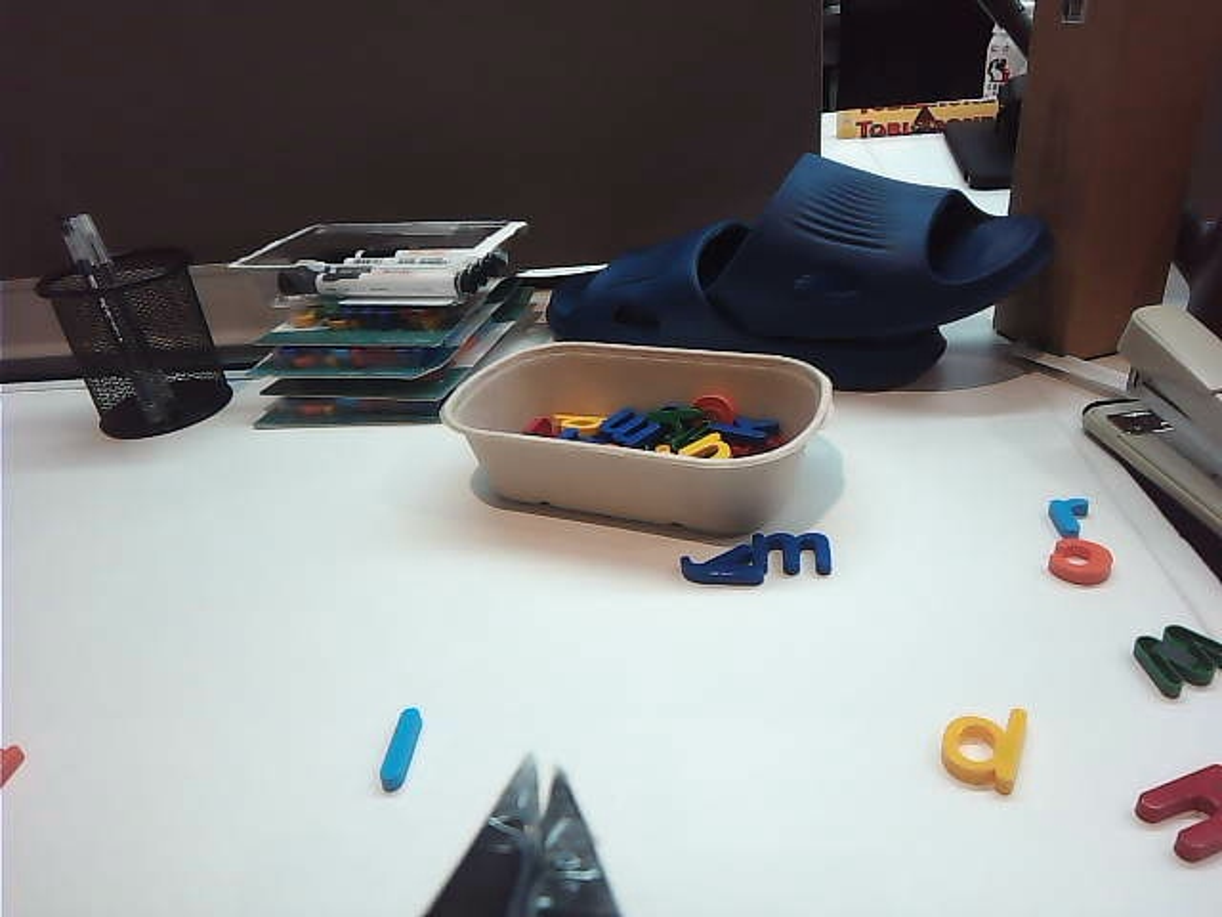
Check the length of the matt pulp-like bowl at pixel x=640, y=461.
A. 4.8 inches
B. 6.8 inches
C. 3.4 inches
B
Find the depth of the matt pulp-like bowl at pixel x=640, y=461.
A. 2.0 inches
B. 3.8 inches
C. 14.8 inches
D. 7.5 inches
C
